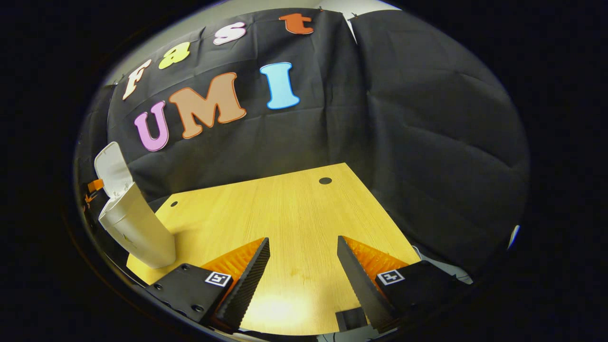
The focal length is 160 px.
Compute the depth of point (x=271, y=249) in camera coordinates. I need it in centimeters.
37.3
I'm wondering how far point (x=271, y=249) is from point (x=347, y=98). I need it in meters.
0.907
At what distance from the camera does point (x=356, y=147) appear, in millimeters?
902
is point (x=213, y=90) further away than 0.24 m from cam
yes
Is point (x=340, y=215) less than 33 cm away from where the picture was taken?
no
